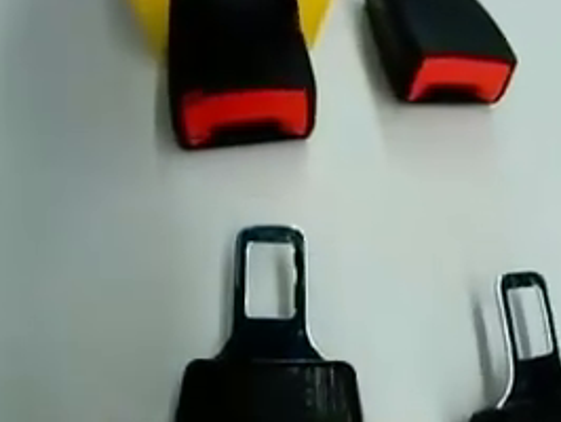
In the real scene, the spot at (119, 309) and the spot at (252, 414) are separated by 6.3 cm, point to point.
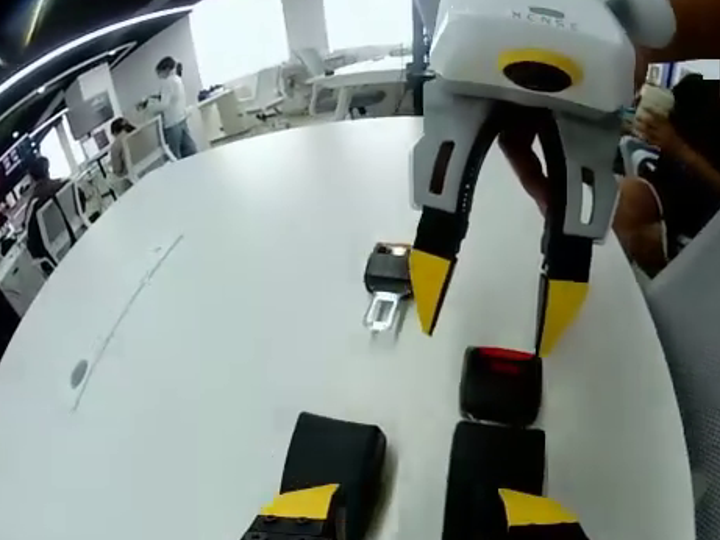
In the real scene, the spot at (305, 110) and the spot at (453, 367) are separated by 385.1 cm, point to point.
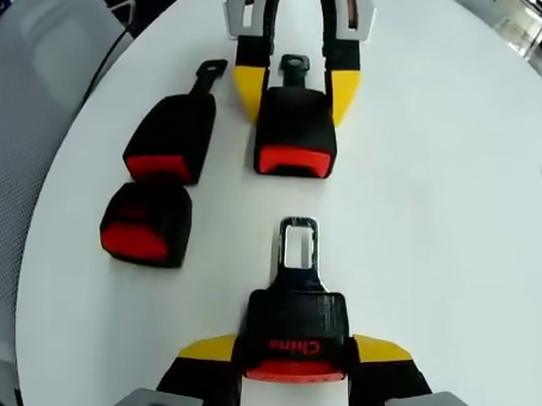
In the real scene, the spot at (450, 74) and the spot at (317, 378) are separated by 41.0 cm, point to point.
